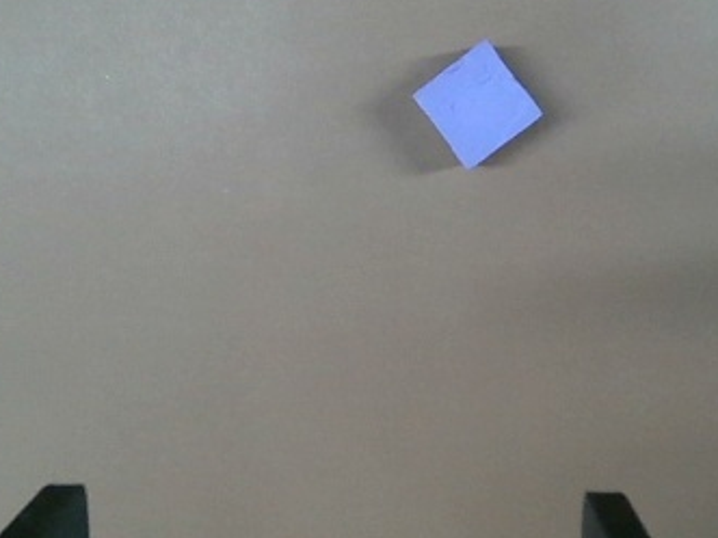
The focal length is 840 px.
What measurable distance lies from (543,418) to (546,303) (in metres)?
0.09

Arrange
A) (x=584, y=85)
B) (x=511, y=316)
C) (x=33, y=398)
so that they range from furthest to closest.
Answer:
(x=33, y=398)
(x=511, y=316)
(x=584, y=85)

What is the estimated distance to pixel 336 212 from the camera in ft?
1.98

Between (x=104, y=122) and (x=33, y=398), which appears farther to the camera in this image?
(x=33, y=398)

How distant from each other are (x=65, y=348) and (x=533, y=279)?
0.35m

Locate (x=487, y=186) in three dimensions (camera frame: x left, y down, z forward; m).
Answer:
(-0.091, -0.059, 0.590)

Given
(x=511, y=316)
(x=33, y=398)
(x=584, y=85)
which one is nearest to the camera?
(x=584, y=85)

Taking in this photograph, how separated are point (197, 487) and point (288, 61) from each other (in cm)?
32.8

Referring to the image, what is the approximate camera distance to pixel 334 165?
0.59 meters

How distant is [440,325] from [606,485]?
175 mm

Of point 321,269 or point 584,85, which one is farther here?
point 321,269

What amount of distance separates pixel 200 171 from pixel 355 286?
0.14 m

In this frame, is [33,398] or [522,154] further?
[33,398]

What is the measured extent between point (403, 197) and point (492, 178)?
64mm

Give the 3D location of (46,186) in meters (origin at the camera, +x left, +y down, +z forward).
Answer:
(0.227, -0.060, 0.615)

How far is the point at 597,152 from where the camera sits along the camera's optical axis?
0.58 meters

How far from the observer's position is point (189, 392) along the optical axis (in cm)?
63.9

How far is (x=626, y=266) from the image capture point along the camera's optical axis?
593mm

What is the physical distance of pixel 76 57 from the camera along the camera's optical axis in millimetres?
594

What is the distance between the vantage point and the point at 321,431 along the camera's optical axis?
637mm

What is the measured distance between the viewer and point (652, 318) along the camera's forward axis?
1.966 ft

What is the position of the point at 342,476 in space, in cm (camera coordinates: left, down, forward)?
(1.2, 15.6, 64.2)

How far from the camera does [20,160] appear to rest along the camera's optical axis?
0.61 metres
